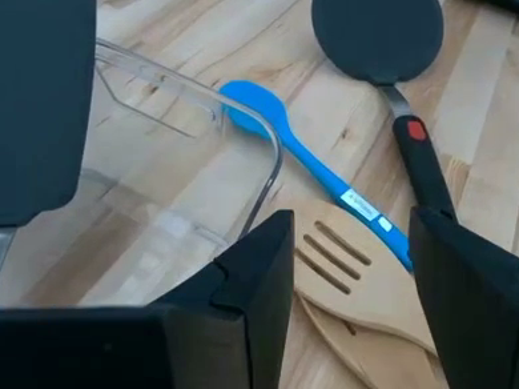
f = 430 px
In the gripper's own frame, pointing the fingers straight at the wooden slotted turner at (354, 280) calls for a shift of 1.2 centimeters right and 10.2 centimeters down.
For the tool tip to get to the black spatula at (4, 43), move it 15.9 centimeters left, 3.5 centimeters up and 11.1 centimeters forward.
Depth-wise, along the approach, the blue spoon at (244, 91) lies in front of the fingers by 24.6 centimeters.
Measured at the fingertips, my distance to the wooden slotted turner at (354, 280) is 15.5 centimeters.
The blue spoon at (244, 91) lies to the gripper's left.
